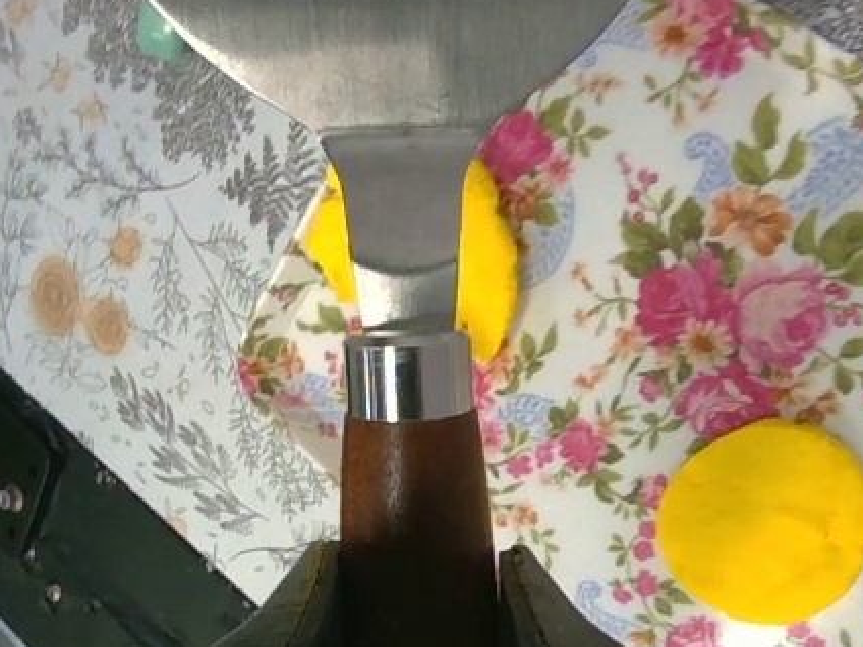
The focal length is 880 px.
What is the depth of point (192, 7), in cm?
12.0
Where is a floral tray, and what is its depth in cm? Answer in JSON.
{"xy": [811, 259], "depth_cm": 26.4}
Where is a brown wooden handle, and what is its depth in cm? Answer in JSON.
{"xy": [416, 511], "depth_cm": 12.7}
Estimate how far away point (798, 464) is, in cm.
26.5
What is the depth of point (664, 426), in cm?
29.1
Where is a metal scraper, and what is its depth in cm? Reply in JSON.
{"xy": [397, 45], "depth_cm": 12.3}
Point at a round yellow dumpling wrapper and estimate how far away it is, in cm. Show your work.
Pixel: (770, 497)
Edge pixels: (685, 464), (856, 578)
Apparent size = √((856 − 685)² + (578 − 464)²) = 206 px
Actual size ≈ 6.0 cm
Distance = focal length × actual size ÷ apparent size = 880 × 6.0 ÷ 206 = 25.6 cm
